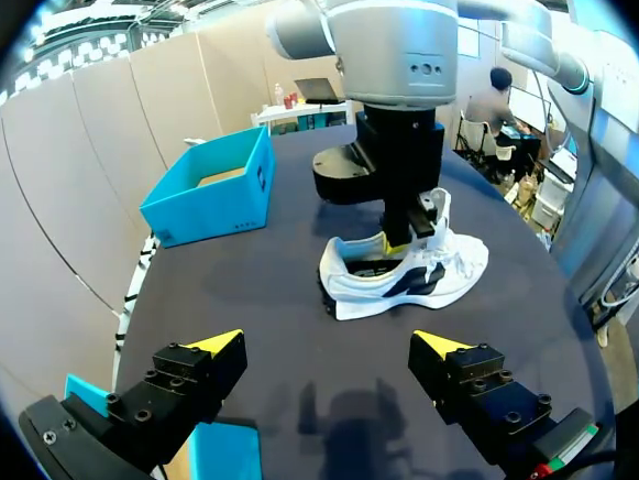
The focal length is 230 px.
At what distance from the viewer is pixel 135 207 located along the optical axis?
165.4cm

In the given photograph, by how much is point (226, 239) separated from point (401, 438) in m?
0.51

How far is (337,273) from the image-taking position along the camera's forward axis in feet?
0.94

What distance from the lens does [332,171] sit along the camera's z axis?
191 mm

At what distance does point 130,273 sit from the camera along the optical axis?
1490mm

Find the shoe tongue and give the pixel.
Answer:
(443, 200)

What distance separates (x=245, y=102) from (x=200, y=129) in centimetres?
61.5

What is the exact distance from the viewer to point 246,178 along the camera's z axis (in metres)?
0.43

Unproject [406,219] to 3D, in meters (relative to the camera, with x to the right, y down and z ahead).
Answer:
(0.091, -0.022, 0.232)

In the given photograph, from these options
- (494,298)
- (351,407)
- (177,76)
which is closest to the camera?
(351,407)

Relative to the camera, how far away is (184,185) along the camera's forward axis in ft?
2.15

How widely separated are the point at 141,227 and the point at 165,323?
6.431 ft

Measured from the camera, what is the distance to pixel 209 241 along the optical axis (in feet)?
1.70

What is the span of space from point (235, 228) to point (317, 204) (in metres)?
0.20

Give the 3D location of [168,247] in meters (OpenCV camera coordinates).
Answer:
(-0.406, 0.016, 0.531)

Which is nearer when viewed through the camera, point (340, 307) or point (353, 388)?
point (353, 388)

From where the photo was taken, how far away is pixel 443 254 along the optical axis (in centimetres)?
28.9

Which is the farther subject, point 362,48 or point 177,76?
point 177,76
